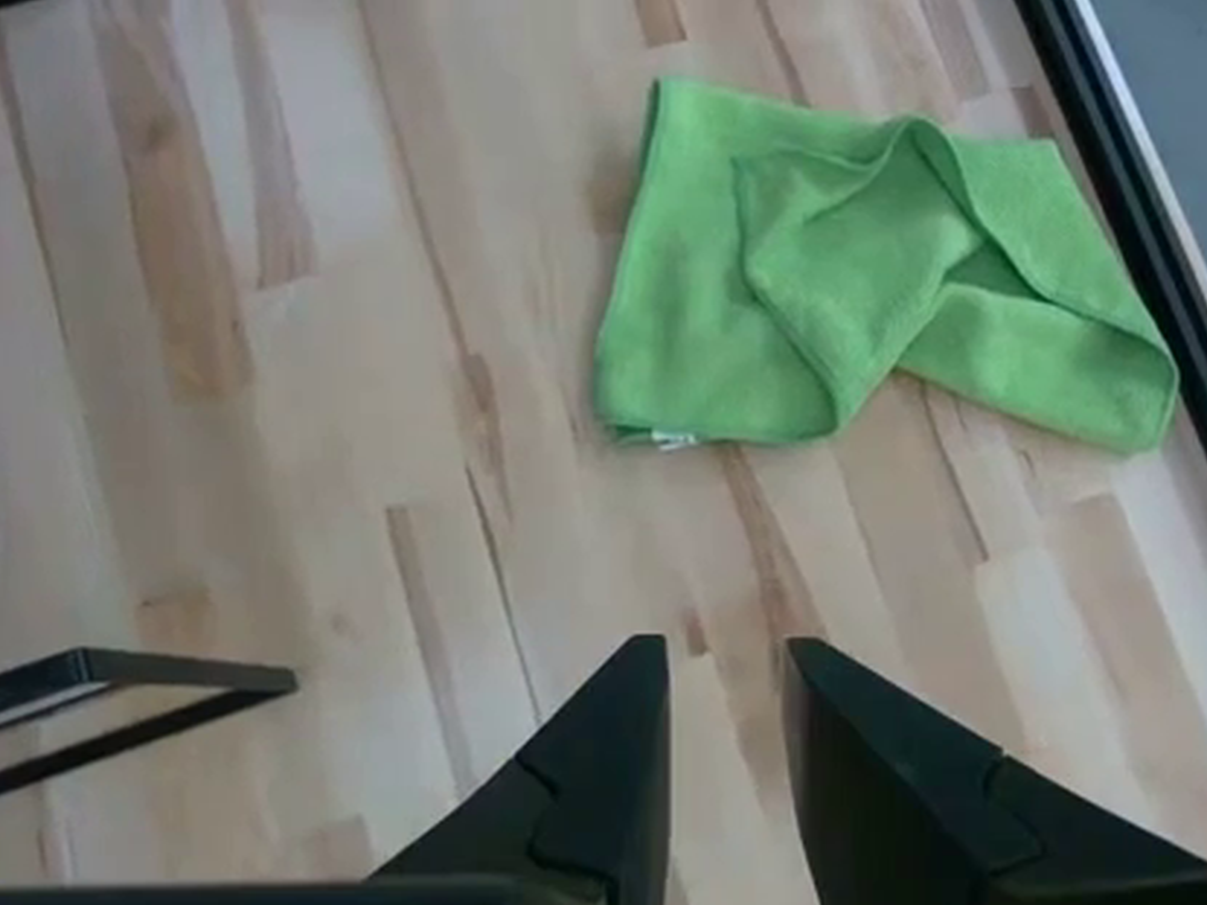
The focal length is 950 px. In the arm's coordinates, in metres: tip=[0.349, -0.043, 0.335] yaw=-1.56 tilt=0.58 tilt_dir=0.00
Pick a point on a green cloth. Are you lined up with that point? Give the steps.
Green cloth: at (853, 251)
Where the gripper would land: (675, 713)
Offset right in the image ≈ 0.088 m
Offset up in the image ≈ 0.224 m
Image right, in the arm's axes = (cos(yaw), sin(yaw)) = (cos(-1.56), sin(-1.56)) = (0.011, -1.000)
Image up, in the arm's axes = (-sin(yaw), cos(yaw)) = (1.000, 0.011)
Move = offset right * image right + offset up * image up = 0.088 * (0.011, -1.000) + 0.224 * (1.000, 0.011) = (0.225, -0.086) m
New position = tip + move = (0.349, -0.043) + (0.225, -0.086) = (0.574, -0.129) m
Distance to move = sqrt(0.225^2 + (-0.086)^2) = 0.241 m
Lined up (within 0.02 m)? 0.241 >= 0.02, so no
